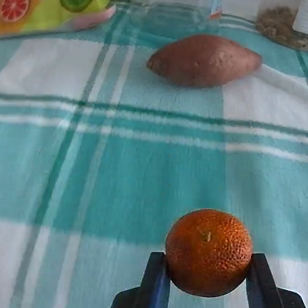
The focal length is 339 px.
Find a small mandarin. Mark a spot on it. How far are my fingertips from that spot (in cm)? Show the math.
Where the fingertips would meet: at (204, 264), depth ≈ 13.1 cm
Small mandarin: at (209, 260), depth ≈ 10.1 cm
Forward = object depth - fingertip depth = 10.1 - 13.1 = -3.0 cm
Right of the fingertips ≈ 0.2 cm
Down from the fingertips ≈ -0.9 cm
Distance = sqrt(forward^2 + right^2 + down^2) = sqrt((-3.0)^2 + 0.2^2 + (-0.9)^2) = 3.1 cm
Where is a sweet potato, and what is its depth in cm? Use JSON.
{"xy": [203, 61], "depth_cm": 21.5}
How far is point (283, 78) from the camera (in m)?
0.266
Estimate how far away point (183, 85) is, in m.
0.241
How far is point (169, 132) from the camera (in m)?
0.210
